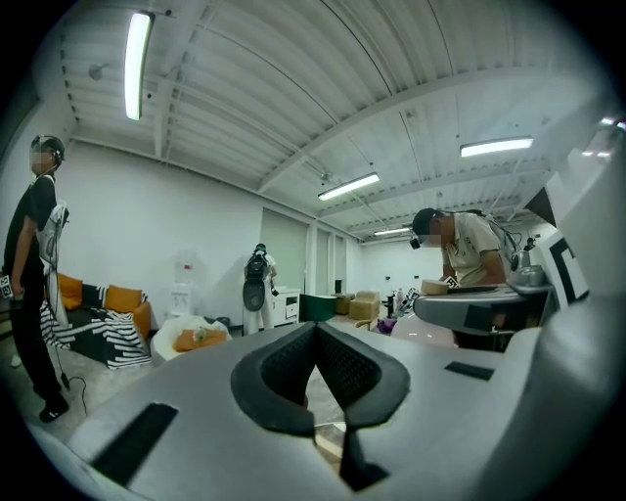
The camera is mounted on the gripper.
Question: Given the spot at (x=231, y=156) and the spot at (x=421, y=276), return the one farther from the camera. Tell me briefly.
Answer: The spot at (x=421, y=276) is further away.

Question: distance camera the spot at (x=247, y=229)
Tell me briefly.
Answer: It's about 2.74 metres away.

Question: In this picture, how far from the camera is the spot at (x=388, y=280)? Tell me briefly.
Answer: It's about 4.82 metres away.

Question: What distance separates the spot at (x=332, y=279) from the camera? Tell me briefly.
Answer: I'd estimate 4.60 metres.

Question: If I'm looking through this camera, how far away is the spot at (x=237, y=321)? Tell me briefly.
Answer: Looks like 2.35 metres.

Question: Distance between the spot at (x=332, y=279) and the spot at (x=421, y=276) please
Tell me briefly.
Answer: It's about 2.97 metres.

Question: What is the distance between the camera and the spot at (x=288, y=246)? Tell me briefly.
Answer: Close to 3.59 metres.

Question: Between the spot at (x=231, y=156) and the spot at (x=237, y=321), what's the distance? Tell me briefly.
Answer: Around 2.84 metres.

